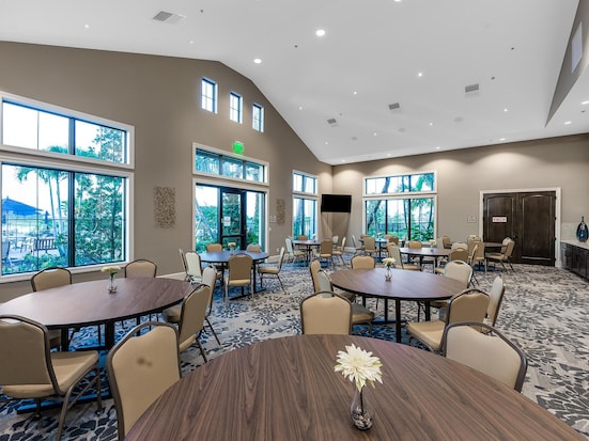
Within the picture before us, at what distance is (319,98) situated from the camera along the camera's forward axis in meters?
8.87

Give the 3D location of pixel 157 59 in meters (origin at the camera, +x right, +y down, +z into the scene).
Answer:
(-3.10, -3.65, 6.41)

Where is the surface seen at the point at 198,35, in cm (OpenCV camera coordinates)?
(-198, -380, 584)

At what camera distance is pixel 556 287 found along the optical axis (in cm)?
642

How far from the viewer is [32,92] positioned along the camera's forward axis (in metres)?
4.68

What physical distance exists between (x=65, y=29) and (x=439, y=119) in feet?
29.7

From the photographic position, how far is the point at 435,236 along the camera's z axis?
10902 mm

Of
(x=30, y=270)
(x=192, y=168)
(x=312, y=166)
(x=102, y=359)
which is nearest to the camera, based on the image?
(x=102, y=359)

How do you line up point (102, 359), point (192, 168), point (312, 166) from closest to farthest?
point (102, 359)
point (192, 168)
point (312, 166)

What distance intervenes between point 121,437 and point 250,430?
83 centimetres

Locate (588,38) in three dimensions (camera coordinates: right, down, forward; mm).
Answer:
(4671, -2892, 4639)

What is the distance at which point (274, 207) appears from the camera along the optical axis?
9723mm

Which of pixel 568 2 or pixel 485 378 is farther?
pixel 568 2

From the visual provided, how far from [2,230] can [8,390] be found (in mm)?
3931

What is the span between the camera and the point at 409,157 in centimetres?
1161

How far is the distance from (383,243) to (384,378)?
10.4m

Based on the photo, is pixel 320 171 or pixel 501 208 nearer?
pixel 501 208

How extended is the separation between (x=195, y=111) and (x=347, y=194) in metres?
7.61

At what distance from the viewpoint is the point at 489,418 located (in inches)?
43.5

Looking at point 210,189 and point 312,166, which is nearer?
point 210,189

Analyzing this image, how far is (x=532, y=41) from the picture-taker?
5773mm

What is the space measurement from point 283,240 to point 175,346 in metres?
8.51

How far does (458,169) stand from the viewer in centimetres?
1059
